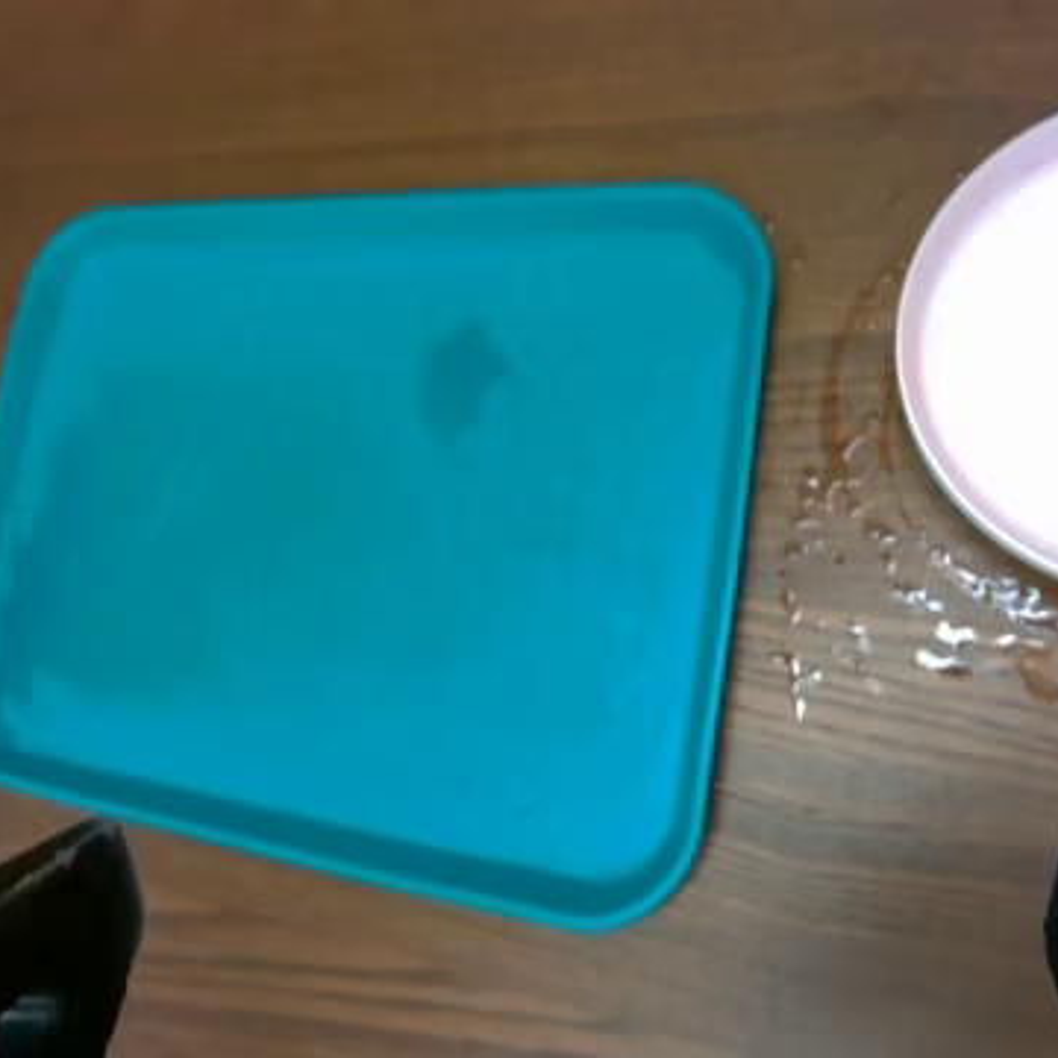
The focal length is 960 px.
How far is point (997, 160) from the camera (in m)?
0.347
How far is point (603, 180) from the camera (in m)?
0.436
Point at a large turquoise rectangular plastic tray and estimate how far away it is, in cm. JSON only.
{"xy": [362, 501], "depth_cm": 43.6}
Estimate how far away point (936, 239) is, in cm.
34.8
